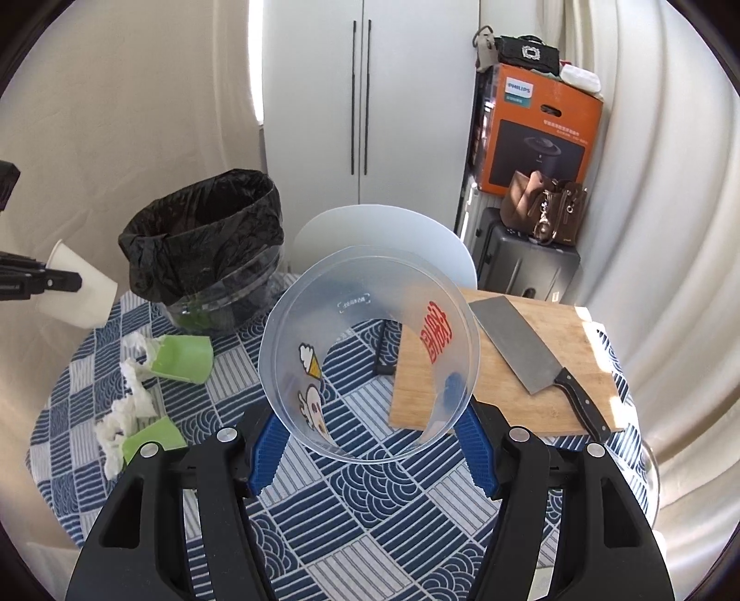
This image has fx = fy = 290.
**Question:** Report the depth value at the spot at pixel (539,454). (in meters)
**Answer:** The camera is 0.062 meters from the spot at pixel (539,454).

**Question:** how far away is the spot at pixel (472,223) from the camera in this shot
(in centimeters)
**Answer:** Looks like 115.2 centimeters.

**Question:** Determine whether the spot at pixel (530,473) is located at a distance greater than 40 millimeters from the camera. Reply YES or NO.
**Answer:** YES

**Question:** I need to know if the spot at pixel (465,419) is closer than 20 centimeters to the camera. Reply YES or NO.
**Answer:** YES

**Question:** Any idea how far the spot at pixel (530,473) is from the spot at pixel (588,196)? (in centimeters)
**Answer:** About 114.2 centimeters.

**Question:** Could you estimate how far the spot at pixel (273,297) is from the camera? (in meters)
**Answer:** That's 0.424 meters.

